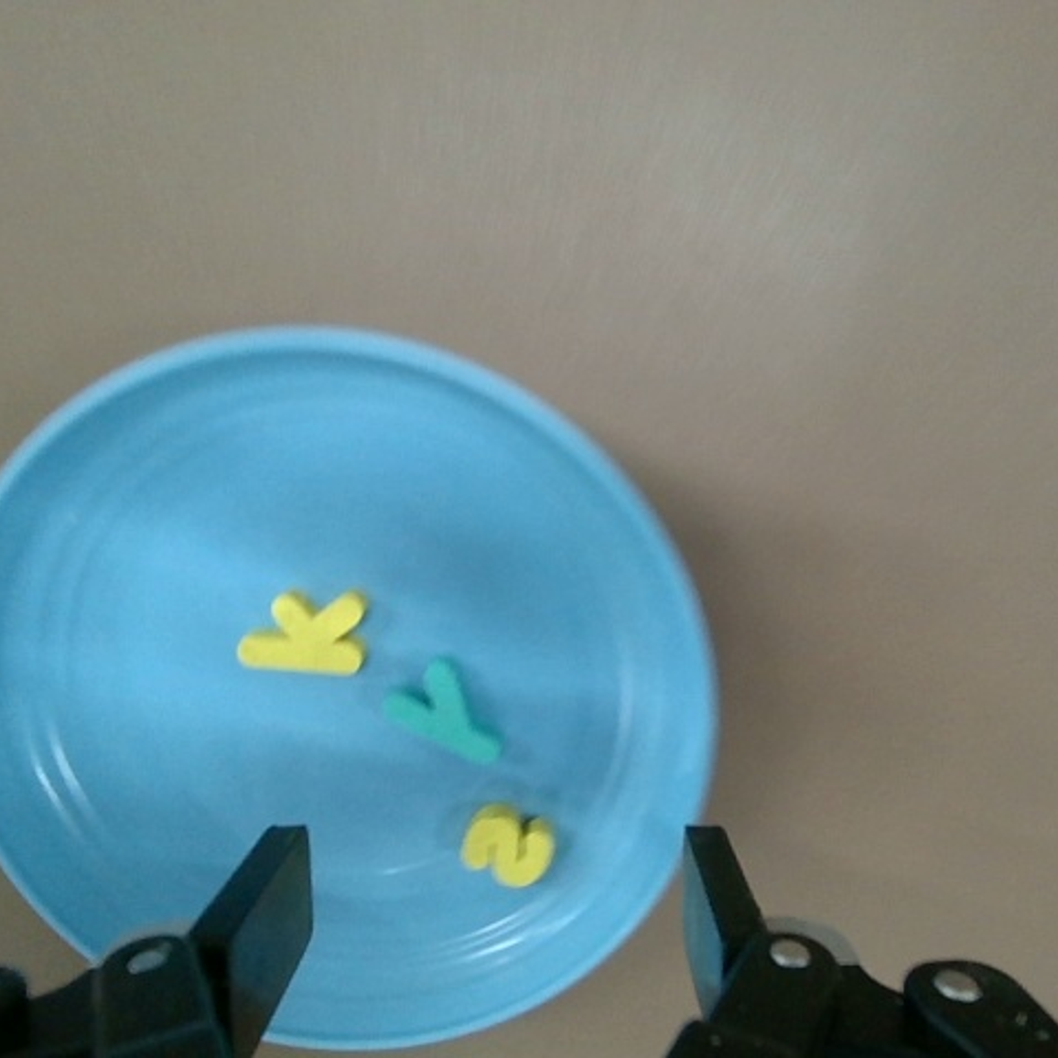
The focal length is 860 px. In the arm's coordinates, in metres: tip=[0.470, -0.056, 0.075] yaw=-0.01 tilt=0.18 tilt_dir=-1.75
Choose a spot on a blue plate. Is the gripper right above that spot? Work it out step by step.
Blue plate: pixel (102, 552)
Where the gripper would land: (519, 692)
Offset right in the image ≈ -0.109 m
Offset up in the image ≈ 0.043 m
Image right, in the arm's axes = (cos(yaw), sin(yaw)) = (cos(-0.01), sin(-0.01)) = (1.000, -0.010)
Image up, in the arm's axes = (-sin(yaw), cos(yaw)) = (0.010, 1.000)
Move = offset right · image right + offset up · image up = -0.109 · (1.000, -0.010) + 0.043 · (0.010, 1.000) = (-0.109, 0.044) m
Goal = tip + move = (0.470, -0.056) + (-0.109, 0.044) = (0.361, -0.012) m
Length of the move = √((-0.109)² + 0.044²) = 0.118 m
Lined up (within 0.02 m)? 0.118 ≥ 0.02, so no
